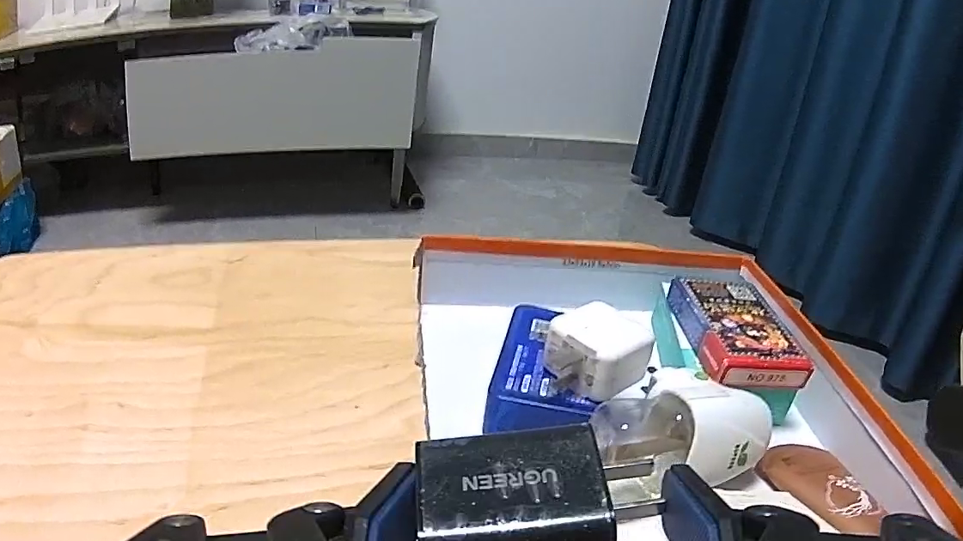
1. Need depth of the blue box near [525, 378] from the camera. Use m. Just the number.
0.310
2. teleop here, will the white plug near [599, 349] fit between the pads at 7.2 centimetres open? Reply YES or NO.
YES
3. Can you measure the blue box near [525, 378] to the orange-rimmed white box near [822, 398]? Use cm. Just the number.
17.9
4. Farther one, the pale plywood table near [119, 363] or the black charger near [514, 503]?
pale plywood table
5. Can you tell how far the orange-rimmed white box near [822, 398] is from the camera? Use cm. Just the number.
35.3
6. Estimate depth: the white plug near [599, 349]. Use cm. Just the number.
29.1
